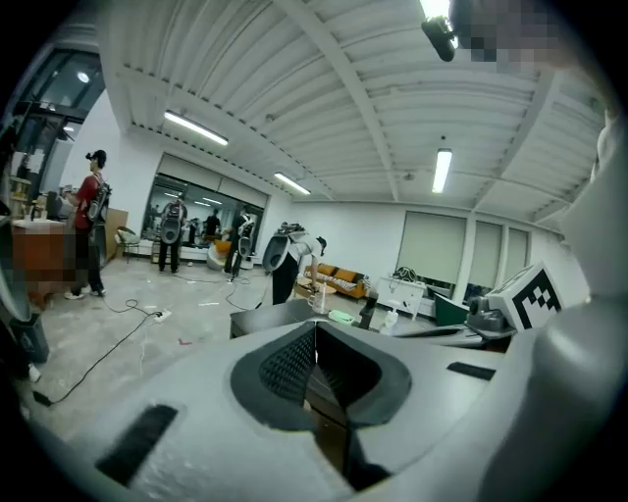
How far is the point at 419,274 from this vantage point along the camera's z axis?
3186mm

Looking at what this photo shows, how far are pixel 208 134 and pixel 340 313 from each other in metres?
3.024

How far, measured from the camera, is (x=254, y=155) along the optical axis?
2.945 meters

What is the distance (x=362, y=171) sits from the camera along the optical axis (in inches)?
110.06

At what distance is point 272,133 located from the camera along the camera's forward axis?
2142mm

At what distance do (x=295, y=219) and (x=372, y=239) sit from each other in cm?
285.8

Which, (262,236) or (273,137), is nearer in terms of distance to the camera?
(273,137)

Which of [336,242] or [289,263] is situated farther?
[336,242]

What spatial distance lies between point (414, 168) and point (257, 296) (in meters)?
3.631

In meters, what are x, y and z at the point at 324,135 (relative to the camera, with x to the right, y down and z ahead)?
(0.178, -1.816, 2.027)

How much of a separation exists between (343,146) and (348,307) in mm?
3045

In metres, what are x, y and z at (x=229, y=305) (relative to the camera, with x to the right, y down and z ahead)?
(-1.183, 0.787, 1.868)

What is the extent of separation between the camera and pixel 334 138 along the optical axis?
2049mm

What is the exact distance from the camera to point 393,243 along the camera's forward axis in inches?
140.70

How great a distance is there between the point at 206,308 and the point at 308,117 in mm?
2910

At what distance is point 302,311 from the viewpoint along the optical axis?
70.0cm

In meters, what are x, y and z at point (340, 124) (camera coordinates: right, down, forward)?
(0.391, -1.770, 1.708)

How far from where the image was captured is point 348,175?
3.164m

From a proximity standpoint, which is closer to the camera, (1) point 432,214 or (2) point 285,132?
(2) point 285,132

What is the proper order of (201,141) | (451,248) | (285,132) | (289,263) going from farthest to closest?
(451,248) > (201,141) > (285,132) > (289,263)

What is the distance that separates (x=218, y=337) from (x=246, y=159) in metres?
3.742

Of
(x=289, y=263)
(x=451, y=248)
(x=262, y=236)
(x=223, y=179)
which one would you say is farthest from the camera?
(x=262, y=236)

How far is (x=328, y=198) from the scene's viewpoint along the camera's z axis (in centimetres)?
460.5
